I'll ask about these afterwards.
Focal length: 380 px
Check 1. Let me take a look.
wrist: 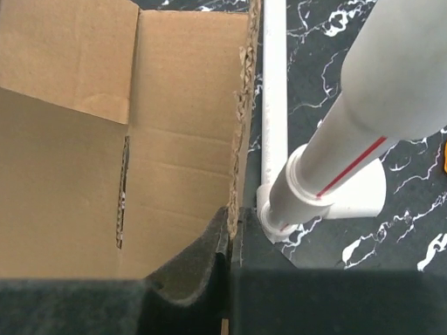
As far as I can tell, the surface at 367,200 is 8.0 inches from the camera.
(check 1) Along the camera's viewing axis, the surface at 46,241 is 8.8 inches out.
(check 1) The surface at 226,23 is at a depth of 6.3 inches.
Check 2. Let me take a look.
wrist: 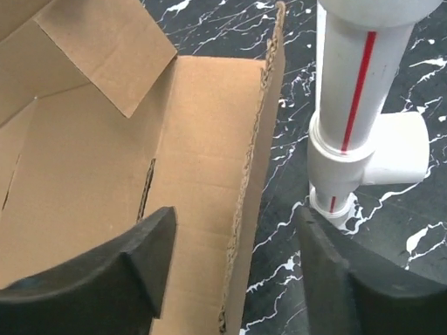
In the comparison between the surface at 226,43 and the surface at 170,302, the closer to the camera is the surface at 170,302.
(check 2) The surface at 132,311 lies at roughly 3.8 inches from the camera.
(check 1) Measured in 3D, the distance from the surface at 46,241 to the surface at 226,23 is 6.3 inches.
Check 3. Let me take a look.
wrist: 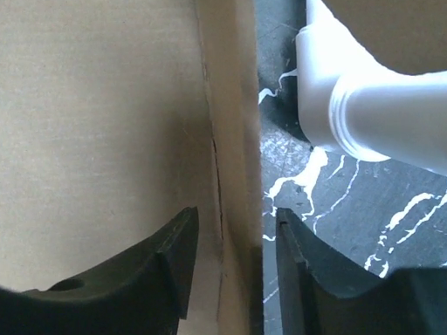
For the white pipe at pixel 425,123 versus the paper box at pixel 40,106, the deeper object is the paper box.
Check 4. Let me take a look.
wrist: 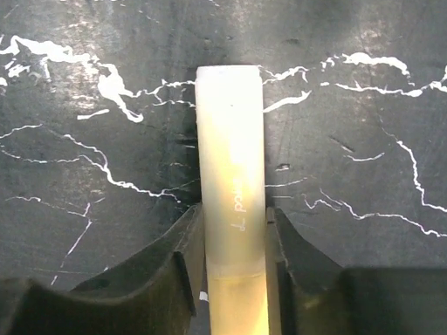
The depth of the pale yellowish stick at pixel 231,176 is 5.3 inches.
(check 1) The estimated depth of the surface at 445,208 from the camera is 14.3 inches.
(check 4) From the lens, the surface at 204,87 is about 5.1 inches away.
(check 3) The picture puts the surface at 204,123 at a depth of 6.3 inches.
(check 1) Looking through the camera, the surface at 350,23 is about 17.2 inches away.
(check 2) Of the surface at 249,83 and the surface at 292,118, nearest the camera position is the surface at 249,83.
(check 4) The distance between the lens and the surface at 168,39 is 5.4 inches.
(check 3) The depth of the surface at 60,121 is 6.2 inches.
